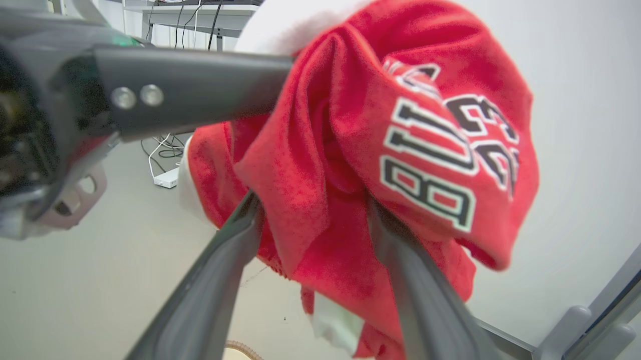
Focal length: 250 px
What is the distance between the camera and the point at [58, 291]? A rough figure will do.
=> about 608 mm
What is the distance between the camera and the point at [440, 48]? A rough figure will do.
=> about 73 mm
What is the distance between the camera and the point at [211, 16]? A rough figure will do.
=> about 957 mm
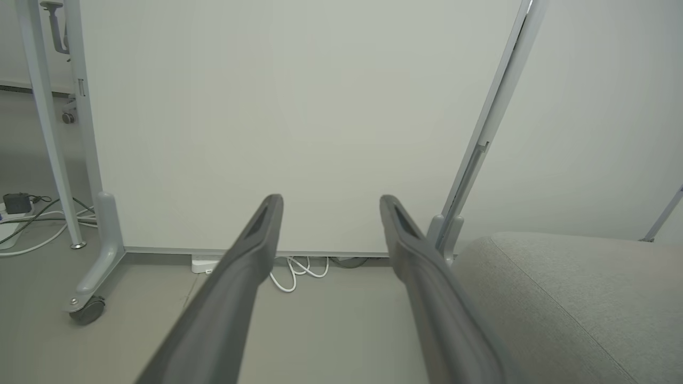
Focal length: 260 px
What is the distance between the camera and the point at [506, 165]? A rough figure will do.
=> about 842 mm
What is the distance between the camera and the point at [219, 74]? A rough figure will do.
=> about 581 mm
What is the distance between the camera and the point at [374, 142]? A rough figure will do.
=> about 724 mm
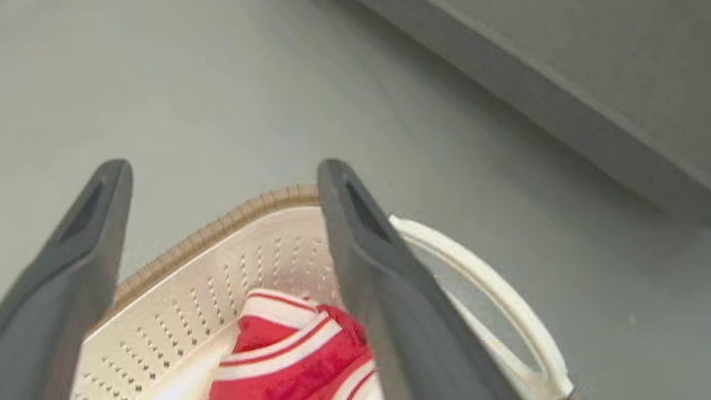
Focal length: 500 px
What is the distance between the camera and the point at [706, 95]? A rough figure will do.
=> about 343 mm
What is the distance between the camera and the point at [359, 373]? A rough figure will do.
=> about 319 mm
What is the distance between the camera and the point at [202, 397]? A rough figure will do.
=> about 363 mm
